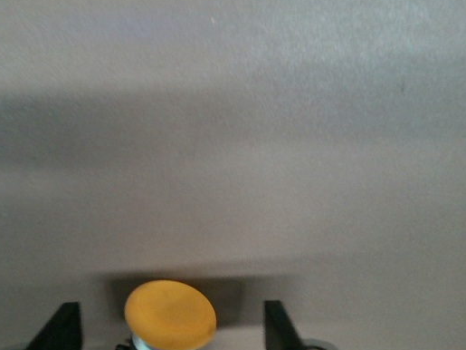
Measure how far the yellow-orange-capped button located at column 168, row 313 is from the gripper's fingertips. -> Looks like 1.9cm.
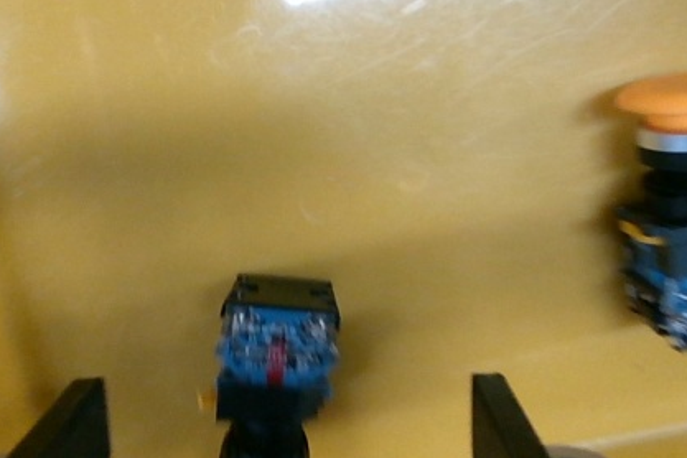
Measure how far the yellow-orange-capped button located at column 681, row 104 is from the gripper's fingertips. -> Looks like 13.4cm.
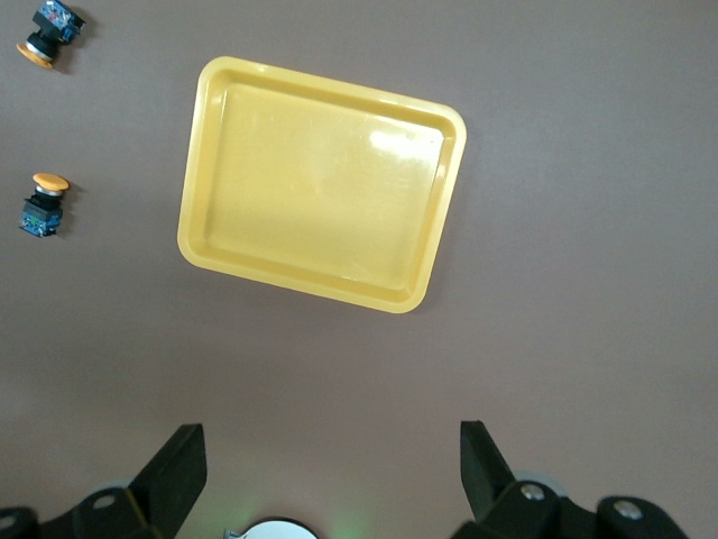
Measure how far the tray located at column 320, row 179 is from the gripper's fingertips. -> Looks like 44.0cm.
